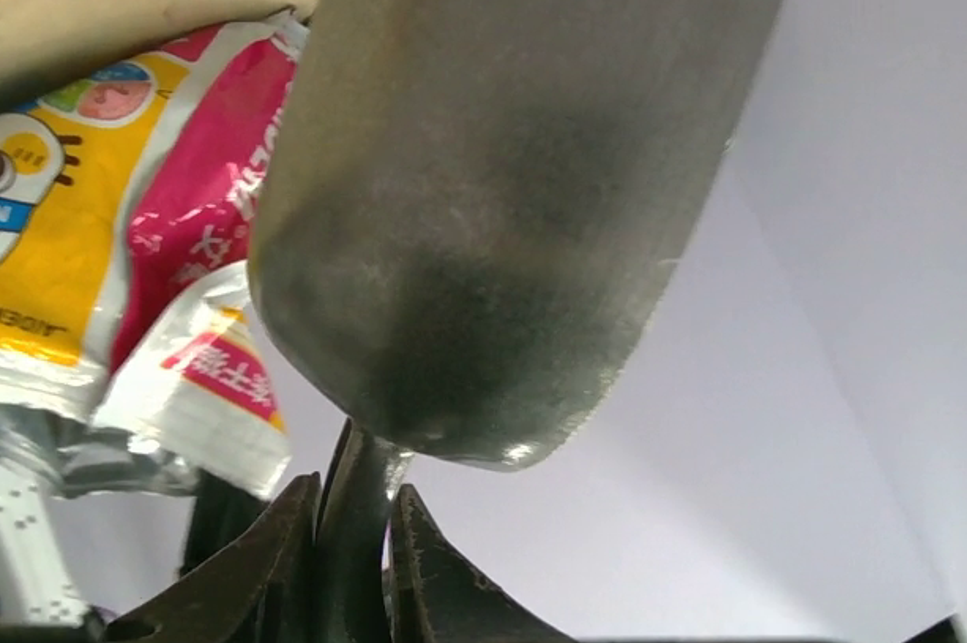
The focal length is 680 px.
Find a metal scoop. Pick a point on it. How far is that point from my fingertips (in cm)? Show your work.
Where the fingertips would meet: pixel (355, 487), depth ≈ 14.8 cm
Metal scoop: pixel (508, 122), depth ≈ 8.3 cm
Forward = object depth - fingertip depth = 8.3 - 14.8 = -6.5 cm
Right of the fingertips ≈ 2.2 cm
Down from the fingertips ≈ -5.6 cm
Distance = √(forward² + right² + down²) = √((-6.5)² + 2.2² + (-5.6)²) = 8.9 cm
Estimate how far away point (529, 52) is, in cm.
8.2
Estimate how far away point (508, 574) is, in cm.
88.9
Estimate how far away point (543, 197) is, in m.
0.085
